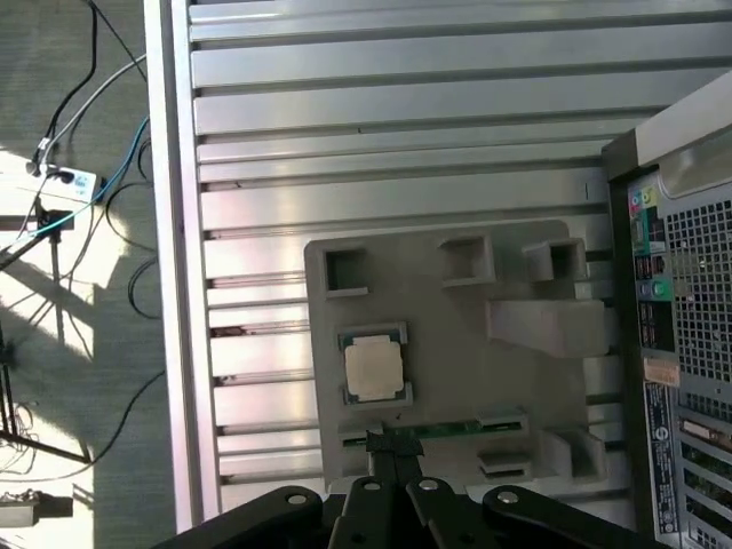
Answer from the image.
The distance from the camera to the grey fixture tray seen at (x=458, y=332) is 0.364 metres.
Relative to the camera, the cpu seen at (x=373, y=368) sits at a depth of 0.347 metres.
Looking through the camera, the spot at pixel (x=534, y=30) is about 0.382 metres away.
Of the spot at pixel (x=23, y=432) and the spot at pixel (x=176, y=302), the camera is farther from the spot at pixel (x=23, y=432).
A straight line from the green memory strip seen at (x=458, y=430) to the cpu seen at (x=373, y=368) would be 0.081 metres long.
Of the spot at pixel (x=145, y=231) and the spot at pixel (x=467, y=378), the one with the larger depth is the spot at pixel (x=145, y=231).
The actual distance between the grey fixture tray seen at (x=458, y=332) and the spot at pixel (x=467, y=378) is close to 0.037 metres.
